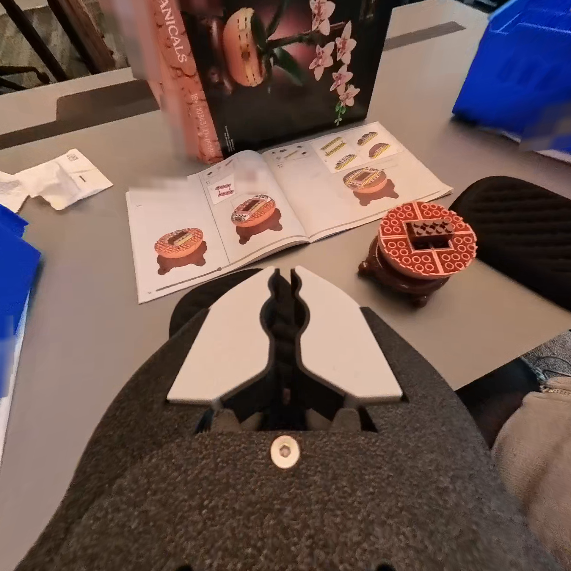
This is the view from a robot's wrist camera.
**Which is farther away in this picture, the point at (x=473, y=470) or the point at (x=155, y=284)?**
The point at (x=155, y=284).

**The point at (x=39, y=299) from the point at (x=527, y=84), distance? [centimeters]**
61.9 cm.

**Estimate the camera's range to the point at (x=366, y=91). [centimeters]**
34.5 cm.

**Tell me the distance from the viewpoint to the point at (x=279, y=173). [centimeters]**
33.0 cm.

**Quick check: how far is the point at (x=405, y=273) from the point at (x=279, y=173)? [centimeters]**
22.0 cm.

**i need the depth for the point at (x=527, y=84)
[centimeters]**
29.5 cm.

